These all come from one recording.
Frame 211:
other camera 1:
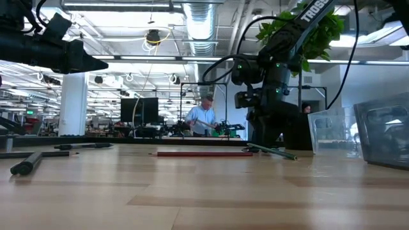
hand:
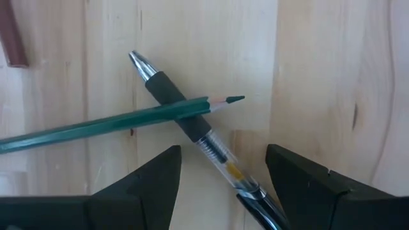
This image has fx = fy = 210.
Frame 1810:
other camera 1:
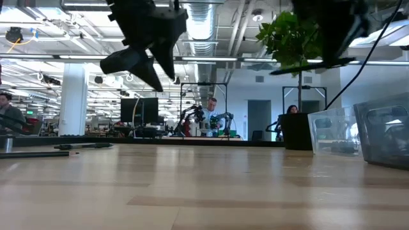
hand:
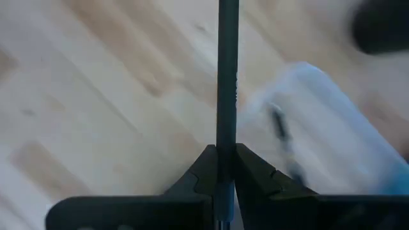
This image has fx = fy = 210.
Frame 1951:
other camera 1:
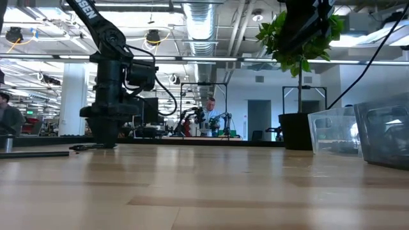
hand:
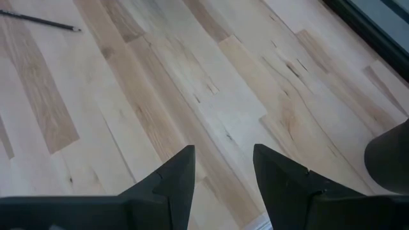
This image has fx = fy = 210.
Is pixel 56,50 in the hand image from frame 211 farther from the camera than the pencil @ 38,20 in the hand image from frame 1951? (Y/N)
N.
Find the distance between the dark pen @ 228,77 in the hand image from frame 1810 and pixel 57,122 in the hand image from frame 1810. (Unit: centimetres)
24.6
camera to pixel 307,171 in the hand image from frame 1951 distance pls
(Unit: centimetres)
7.3
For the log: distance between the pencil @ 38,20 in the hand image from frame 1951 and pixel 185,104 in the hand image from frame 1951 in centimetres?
31.8
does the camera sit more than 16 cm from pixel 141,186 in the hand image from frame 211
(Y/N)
N.
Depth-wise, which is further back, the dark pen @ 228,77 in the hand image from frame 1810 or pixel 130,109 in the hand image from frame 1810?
pixel 130,109 in the hand image from frame 1810
